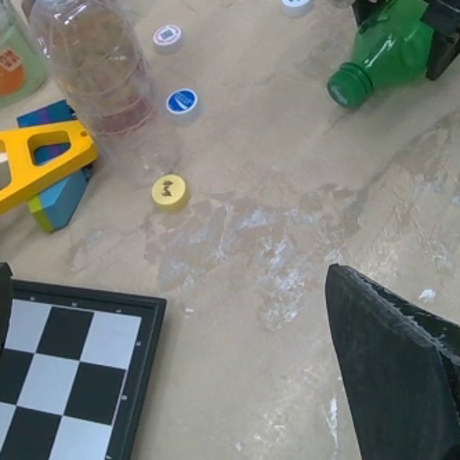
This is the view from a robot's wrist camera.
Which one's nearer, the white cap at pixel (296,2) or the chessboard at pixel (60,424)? the chessboard
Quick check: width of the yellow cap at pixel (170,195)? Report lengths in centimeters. 3.0 centimeters
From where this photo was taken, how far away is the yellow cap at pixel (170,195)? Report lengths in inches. 17.0 inches
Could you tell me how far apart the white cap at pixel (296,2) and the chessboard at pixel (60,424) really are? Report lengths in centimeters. 41.8 centimeters
